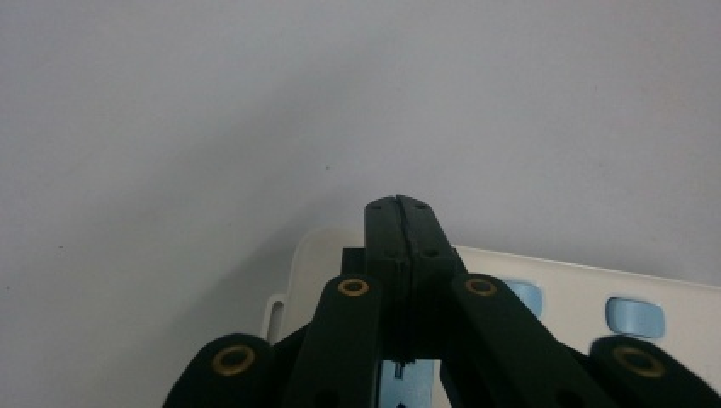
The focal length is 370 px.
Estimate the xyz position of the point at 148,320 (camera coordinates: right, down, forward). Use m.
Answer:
(-0.084, 0.046, 0.146)

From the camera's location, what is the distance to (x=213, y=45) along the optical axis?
18.1 cm

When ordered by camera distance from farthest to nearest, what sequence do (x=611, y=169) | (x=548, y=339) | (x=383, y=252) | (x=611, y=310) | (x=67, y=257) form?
(x=611, y=169) → (x=67, y=257) → (x=611, y=310) → (x=383, y=252) → (x=548, y=339)

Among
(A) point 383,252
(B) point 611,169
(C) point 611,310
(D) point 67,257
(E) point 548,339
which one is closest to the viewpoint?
(E) point 548,339

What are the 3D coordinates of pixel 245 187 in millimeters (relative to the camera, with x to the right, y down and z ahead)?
(-51, -7, 162)

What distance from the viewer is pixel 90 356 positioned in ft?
0.462

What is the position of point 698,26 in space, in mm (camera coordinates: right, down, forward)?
(186, -98, 203)

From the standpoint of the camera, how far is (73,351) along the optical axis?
0.463 feet

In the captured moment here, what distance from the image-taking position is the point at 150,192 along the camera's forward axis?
6.27 inches

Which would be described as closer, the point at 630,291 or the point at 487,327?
the point at 487,327

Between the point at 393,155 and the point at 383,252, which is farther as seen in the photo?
the point at 393,155

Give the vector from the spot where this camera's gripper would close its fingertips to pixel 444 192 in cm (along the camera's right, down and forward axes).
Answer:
(2.8, -1.3, 5.4)

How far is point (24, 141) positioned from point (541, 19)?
259 mm

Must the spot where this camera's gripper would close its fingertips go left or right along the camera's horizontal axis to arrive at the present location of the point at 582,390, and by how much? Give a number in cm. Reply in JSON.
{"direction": "right", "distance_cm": 1.9}

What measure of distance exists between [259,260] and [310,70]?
3.72 inches

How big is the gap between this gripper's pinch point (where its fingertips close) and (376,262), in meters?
0.034

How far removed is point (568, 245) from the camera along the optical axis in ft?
0.539

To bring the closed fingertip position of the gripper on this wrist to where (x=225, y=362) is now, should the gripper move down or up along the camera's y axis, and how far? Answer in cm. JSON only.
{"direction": "down", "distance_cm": 1.7}

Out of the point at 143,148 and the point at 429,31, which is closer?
the point at 143,148

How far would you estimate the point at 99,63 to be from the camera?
17.5 cm

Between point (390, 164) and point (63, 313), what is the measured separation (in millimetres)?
147

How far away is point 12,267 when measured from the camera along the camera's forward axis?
0.485ft

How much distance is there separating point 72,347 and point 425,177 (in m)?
0.159

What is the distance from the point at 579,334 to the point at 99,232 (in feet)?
0.622

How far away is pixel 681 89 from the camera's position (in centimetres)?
19.1

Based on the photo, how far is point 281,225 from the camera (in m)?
0.159

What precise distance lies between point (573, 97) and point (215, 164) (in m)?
0.178
